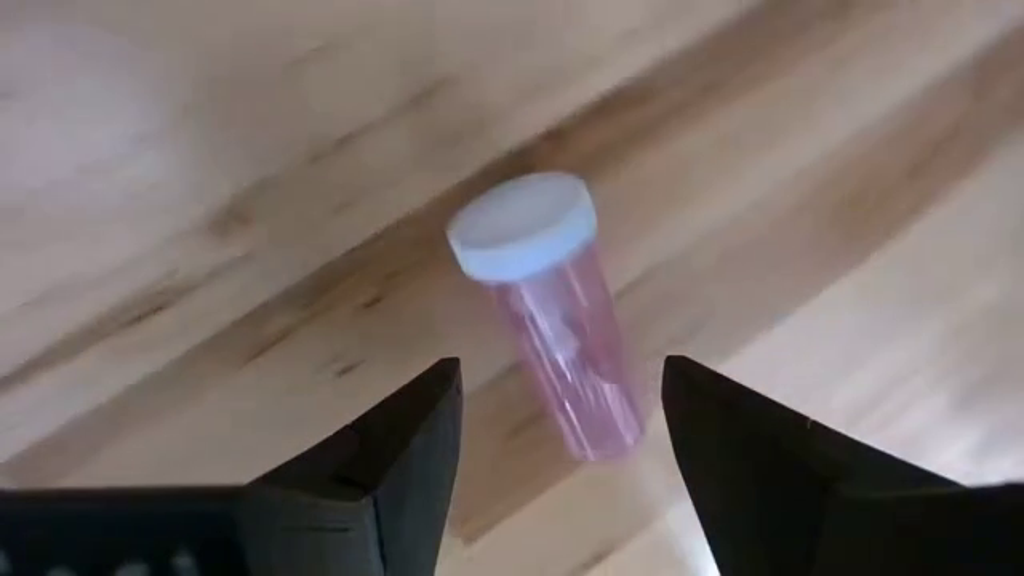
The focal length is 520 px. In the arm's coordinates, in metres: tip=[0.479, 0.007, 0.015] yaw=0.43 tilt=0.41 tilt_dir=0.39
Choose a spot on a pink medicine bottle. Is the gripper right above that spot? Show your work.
Pink medicine bottle: pixel (551, 327)
Going straight down, the gripper lands at: (550, 353)
Gap right in the image ≈ 0.000 m
Gap up in the image ≈ 0.007 m
Image right, in the arm's axes = (cos(yaw), sin(yaw)) = (cos(0.43), sin(0.43)) = (0.909, 0.417)
Image up, in the arm's axes = (-sin(yaw), cos(yaw)) = (-0.417, 0.909)
Move = gap right · image right + gap up · image up = 0.000 · (0.909, 0.417) + 0.007 · (-0.417, 0.909) = (-0.003, 0.006) m
Target = tip + move = (0.479, 0.007) + (-0.003, 0.006) = (0.476, 0.013) m
Distance to move = √((-0.003)² + 0.006²) = 0.007 m
Lined up (within 0.02 m)? 0.007 < 0.02, so yes
